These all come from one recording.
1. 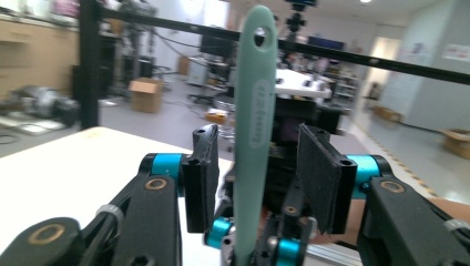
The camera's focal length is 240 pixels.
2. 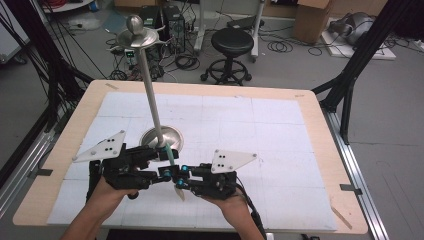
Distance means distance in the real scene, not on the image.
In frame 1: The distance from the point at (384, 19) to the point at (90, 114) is 547.9 centimeters.
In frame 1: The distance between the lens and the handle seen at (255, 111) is 9.6 centimeters.
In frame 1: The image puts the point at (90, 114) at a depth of 129.8 centimeters.
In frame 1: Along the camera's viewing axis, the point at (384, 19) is 470.4 centimeters out.
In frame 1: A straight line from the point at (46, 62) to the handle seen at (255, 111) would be 321.7 centimeters long.
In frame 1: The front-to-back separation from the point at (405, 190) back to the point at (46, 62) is 244.9 centimeters.
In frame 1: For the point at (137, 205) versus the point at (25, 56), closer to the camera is the point at (137, 205).
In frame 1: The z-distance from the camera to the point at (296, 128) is 17.4 centimeters.
